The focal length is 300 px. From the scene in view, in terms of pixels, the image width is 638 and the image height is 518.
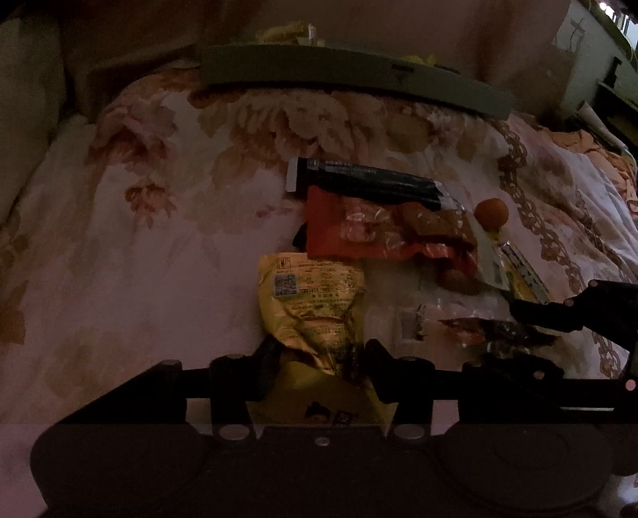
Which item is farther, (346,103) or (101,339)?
(346,103)

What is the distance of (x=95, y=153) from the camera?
0.674 ft

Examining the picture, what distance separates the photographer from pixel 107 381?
120 mm

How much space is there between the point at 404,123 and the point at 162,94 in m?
0.23

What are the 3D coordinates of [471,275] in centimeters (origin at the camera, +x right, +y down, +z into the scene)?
(10.6, 0.0, 19.7)

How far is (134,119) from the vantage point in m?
0.20

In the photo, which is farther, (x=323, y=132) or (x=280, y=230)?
(x=323, y=132)

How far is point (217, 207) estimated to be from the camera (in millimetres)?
215

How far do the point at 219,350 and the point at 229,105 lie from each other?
0.670ft

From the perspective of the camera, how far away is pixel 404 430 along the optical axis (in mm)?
58

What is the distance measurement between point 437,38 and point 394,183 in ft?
1.52

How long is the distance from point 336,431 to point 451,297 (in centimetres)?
16.7

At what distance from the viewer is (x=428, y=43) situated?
428 millimetres

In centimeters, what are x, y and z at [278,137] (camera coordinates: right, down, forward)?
(-3.9, -12.1, 24.0)

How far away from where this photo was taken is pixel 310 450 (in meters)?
0.06

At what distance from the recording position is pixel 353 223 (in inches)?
7.44

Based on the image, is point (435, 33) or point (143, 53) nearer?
point (143, 53)

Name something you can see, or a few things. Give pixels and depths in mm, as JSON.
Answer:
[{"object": "long green tray", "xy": [351, 75], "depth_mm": 225}, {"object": "floral bedspread", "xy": [139, 259], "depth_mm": 173}, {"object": "crumpled yellow snack packet", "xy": [311, 302], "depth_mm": 152}, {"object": "red packet", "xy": [382, 231], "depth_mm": 190}, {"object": "long black packet", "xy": [370, 183], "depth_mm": 240}]
